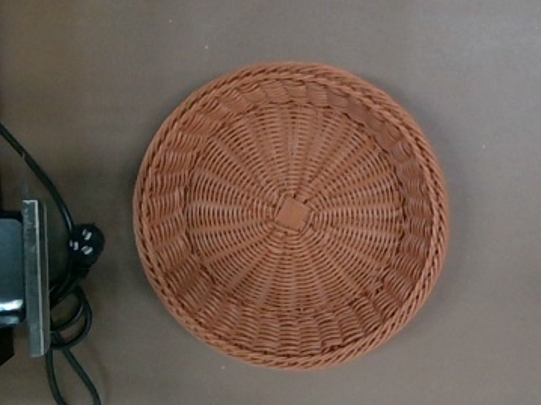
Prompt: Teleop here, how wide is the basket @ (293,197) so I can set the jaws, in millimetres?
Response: 287 millimetres

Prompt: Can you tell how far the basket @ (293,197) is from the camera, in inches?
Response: 22 inches

